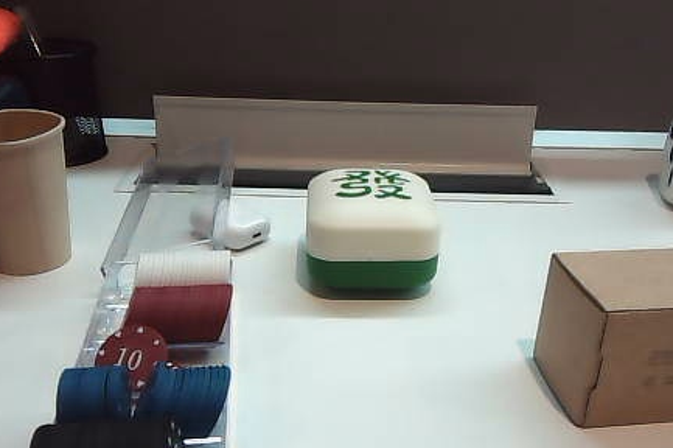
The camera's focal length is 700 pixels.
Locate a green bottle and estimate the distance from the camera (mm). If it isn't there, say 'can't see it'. can't see it
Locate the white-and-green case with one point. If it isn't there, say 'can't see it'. (372, 227)
